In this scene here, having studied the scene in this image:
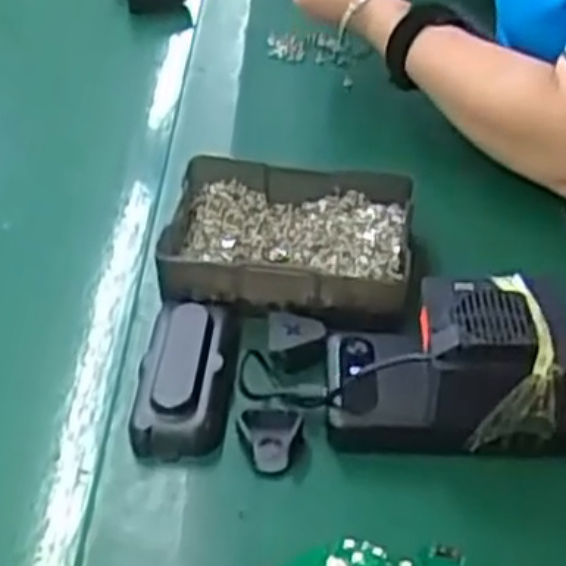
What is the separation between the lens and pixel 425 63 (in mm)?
720

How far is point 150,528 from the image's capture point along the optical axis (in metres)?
0.514

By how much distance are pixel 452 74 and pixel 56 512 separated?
1.353 ft

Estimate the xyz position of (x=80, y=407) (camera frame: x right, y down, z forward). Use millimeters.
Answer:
(-121, 74, 585)

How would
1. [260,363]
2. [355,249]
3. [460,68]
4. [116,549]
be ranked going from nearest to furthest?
[116,549] → [260,363] → [355,249] → [460,68]

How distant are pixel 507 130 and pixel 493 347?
0.856 feet

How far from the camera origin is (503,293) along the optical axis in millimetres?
529

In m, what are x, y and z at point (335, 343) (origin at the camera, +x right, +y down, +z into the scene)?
(0.031, 0.035, 0.579)

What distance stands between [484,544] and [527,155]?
1.036 feet

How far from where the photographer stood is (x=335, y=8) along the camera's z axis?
83.2 centimetres

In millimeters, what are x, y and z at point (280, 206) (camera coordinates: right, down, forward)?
(-2, -54, 691)

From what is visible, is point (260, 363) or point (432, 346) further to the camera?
point (260, 363)

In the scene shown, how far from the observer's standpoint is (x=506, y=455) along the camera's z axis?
0.547 metres

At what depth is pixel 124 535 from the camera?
1.676ft

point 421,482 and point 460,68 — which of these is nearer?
point 421,482

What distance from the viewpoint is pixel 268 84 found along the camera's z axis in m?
0.887

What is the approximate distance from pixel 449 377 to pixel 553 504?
94 mm

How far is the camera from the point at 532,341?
1.638ft

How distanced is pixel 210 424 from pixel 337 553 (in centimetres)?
10.2

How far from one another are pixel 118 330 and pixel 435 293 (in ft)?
0.706

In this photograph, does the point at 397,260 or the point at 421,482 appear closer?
the point at 421,482

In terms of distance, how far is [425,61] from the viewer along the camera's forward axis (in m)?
0.717

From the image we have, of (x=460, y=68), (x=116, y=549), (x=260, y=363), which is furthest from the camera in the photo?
(x=460, y=68)
